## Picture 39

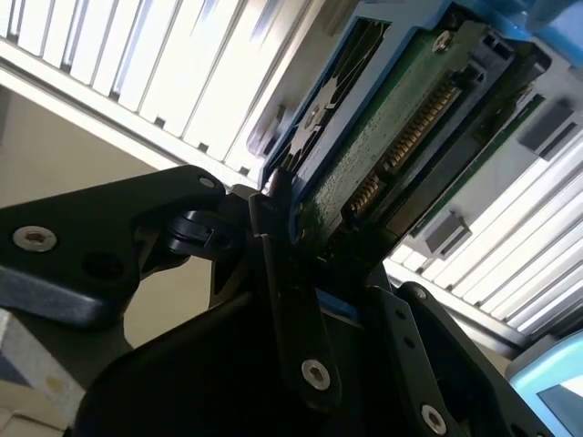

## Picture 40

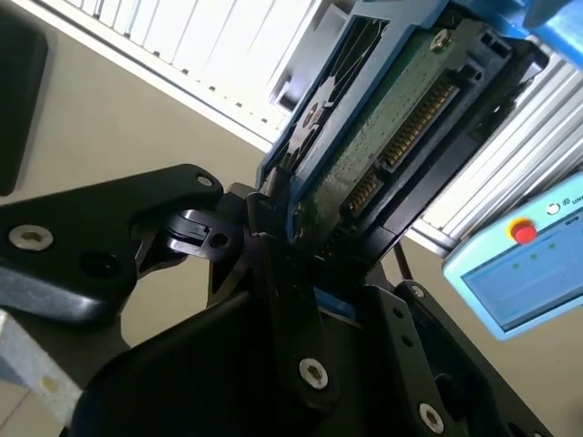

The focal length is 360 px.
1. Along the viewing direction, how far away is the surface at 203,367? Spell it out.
seven centimetres
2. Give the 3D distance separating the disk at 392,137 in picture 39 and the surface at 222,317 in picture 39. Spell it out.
six centimetres
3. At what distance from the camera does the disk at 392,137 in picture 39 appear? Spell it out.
nine centimetres
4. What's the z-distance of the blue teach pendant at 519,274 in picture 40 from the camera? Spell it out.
fifty-five centimetres
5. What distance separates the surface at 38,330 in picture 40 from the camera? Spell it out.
six centimetres
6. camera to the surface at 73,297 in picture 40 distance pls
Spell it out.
six centimetres
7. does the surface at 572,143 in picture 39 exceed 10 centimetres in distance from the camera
yep
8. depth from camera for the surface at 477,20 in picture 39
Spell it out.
nine centimetres
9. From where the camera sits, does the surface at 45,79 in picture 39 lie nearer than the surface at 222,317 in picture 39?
nope
